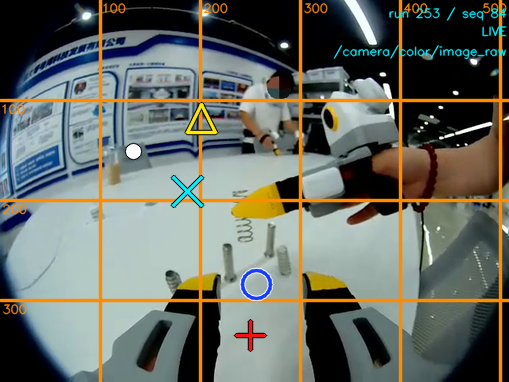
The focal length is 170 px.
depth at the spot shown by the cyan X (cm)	51.5
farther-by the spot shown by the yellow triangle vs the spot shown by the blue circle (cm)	186.2
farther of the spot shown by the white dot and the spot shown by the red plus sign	spot shown by the white dot
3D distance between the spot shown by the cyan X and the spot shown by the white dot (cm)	139.7
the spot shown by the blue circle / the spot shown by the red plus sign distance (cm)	7.5
